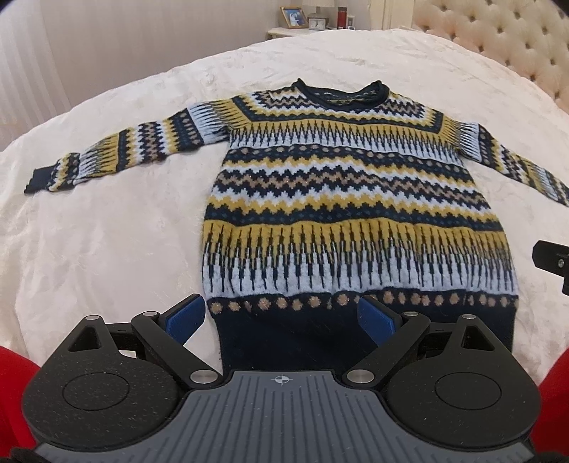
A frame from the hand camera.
Q: What's the depth of the point at (117, 302) in this frame? No need to be exact. Use a full sentence.
A: The distance between the camera and the point at (117, 302) comes out to 23 cm.
Q: For the log: distance between the point at (141, 111) and the point at (117, 302)? No need to be exact. Answer in a sentence.
A: The Euclidean distance from the point at (141, 111) to the point at (117, 302) measures 39 cm.
Q: Of the point at (219, 57) and the point at (121, 109), is the latter farther from the camera? (yes/no)
A: no
Q: Tell me if the point at (407, 260) is beyond 50 cm from the camera. (yes/no)
A: no
Q: please estimate depth for the point at (85, 224)
No need to be exact. Answer in a sentence.
A: Judging by eye, the point at (85, 224) is 29 cm from the camera.
Q: If you measured from the camera, would the point at (149, 374) or the point at (141, 111) be closer? Answer in a sentence.
A: From the camera's viewpoint, the closer of the point at (149, 374) and the point at (141, 111) is the point at (149, 374).
